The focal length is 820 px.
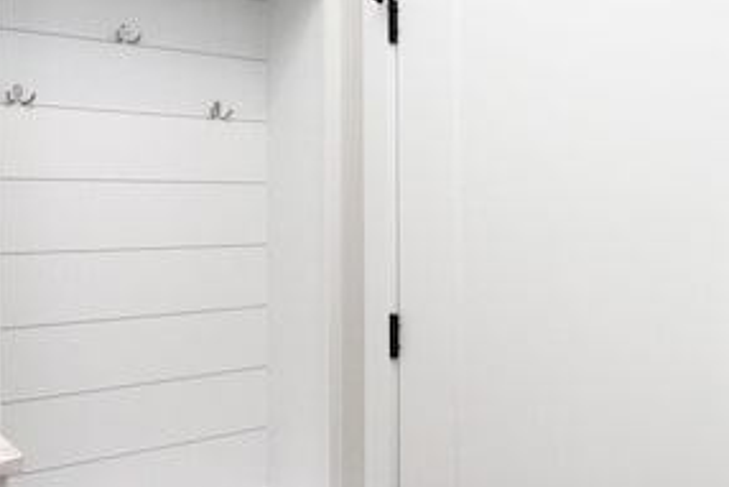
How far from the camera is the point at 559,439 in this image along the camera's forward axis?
1702 mm

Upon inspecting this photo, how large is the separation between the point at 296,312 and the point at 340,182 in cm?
38

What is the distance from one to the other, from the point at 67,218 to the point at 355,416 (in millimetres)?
856

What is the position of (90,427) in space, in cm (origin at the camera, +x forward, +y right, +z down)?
(192, -67, 45)

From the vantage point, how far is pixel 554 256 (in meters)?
1.69

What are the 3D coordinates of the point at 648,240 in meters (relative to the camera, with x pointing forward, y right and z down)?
(1.57, 0.48, 0.00)

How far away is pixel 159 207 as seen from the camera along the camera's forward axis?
204 cm

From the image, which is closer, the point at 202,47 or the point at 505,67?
the point at 505,67

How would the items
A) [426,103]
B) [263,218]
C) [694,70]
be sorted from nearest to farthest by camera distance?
1. [694,70]
2. [426,103]
3. [263,218]

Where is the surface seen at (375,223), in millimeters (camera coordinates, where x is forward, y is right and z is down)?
(1972, 17, -48)

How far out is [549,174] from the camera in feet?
5.54

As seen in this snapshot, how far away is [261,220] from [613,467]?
3.52 feet

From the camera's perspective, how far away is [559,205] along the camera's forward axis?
66.1 inches

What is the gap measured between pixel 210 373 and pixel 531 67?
1.10 meters

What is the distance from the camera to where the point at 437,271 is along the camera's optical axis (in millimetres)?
1871

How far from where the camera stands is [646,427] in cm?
159

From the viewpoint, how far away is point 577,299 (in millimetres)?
1667

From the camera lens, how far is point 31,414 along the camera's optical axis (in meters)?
1.82

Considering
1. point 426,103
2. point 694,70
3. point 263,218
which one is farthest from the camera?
point 263,218

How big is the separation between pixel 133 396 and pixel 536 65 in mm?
1207

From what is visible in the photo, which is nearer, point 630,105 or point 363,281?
point 630,105

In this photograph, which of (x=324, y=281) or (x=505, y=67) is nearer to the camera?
(x=505, y=67)

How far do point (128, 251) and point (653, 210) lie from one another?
1.16 metres
